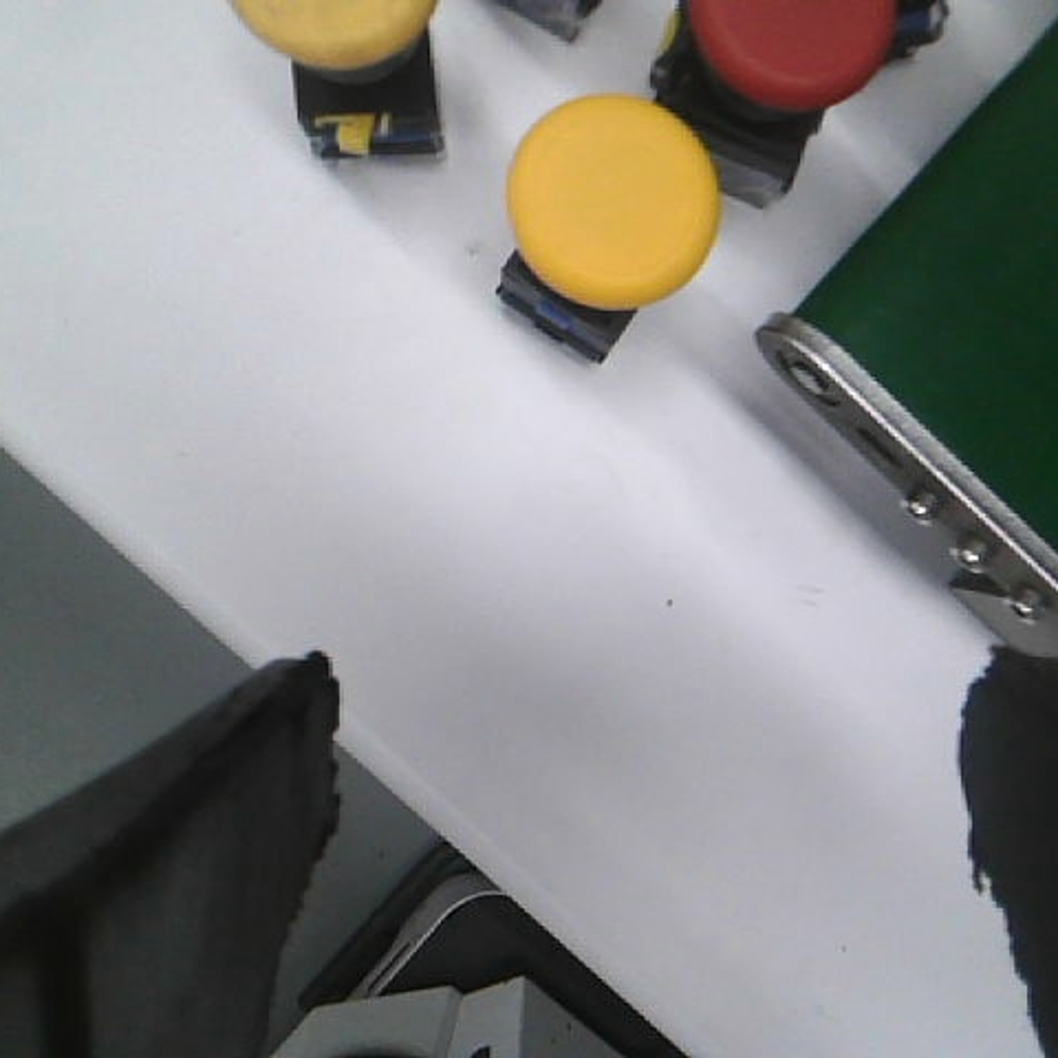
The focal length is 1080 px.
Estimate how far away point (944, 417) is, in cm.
20.2
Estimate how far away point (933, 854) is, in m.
0.27
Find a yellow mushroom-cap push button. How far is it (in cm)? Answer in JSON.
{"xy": [364, 111], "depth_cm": 22.6}
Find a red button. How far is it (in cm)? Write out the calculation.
Location: (785, 54)
Edges: (704, 56), (887, 56)
Span in pixels = 887 − 704 = 183 px
Physical span ≈ 3.4 cm
Depth = focal length × physical span / span in pixels = 1080 × 3.4 / 183 = 20.1 cm
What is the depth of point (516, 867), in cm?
26.1
